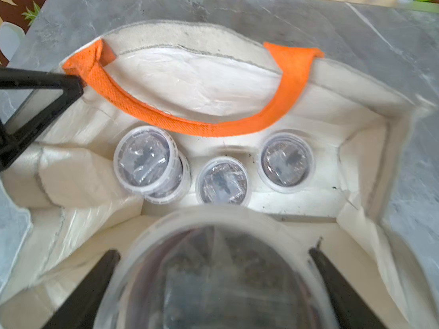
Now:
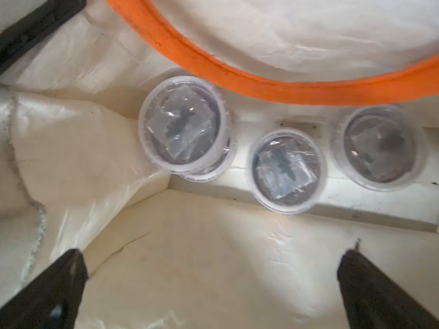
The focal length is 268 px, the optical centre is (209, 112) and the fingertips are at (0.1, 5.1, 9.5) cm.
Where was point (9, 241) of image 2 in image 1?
[46, 223]
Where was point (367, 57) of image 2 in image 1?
[253, 104]
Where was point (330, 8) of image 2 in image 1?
[218, 81]
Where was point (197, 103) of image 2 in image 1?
[154, 144]
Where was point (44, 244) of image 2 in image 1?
[62, 229]
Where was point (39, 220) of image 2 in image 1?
[61, 213]
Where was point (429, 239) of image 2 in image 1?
[331, 227]
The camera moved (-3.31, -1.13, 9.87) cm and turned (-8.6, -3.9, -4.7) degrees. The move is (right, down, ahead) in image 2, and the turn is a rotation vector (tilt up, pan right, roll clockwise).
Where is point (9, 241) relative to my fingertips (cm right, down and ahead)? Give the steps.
Same point in image 1: (46, 223)
Lens distortion: small
With the camera's turn undone = (46, 223) rotated by (8.6, 3.9, 4.7) degrees = (70, 164)
Parallax in y = 164 - 241 = -77 px
Pixels from centre = 164 - 112 = 52 px
Depth = (focal length * move down - pixels from centre * move ahead) / parallax = (268 * (-1.13) - 52 * 9.87) / (-77) = (-302.84 - 513.24) / (-77) = -816.08 / (-77) = 10.6 cm
Right of the camera ~ -7.9 cm
Down from the camera ~ 4.8 cm
From the fingertips = (right, down, depth) - fingertips = (-7.9, 4.8, 10.6) - (0.1, 5.1, 9.5) = (-8.0, -0.3, 1.1) cm
Between the fingers? no
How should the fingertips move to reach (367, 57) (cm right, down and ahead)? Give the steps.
Same point in image 1: (253, 104)
Lens distortion: small
With the camera's turn undone = (253, 104) rotated by (8.6, 3.9, 4.7) degrees = (275, 67)
Parallax in x = 275 - 367 = -92 px
Pixels from centre = 275 - 209 = 66 px
Depth = (focal length * move right - pixels from centre * move ahead) / parallax = (268 * (-3.31) - 66 * 9.87) / (-92) = (-887.08 - 651.42) / (-92) = -1538.5 / (-92) = 16.7 cm
Right of the camera ~ 9.9 cm
Down from the camera ~ -3.2 cm
From the fingertips = (right, down, depth) - fingertips = (9.9, -3.2, 16.7) - (0.1, 5.1, 9.5) = (9.8, -8.3, 7.2) cm
Between the fingers? no
